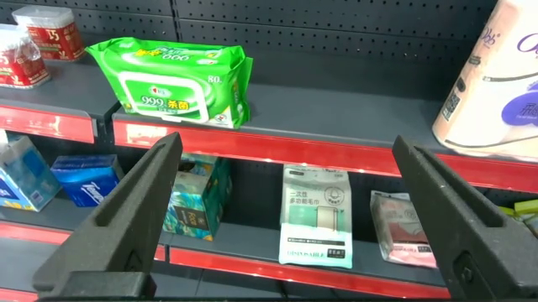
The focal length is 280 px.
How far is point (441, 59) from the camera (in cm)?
54.3
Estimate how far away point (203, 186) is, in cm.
55.2
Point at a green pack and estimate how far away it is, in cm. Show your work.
Pixel: (178, 80)
Edges: (106, 77), (246, 88)
Size in the image = sqrt((246 - 106)**2 + (88 - 77)**2) = 140 px
Physical size ~ 17.3 cm
Depth = focal length * physical size / size in the image = 280 * 17.3 / 140 = 34.6 cm
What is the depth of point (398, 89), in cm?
49.0
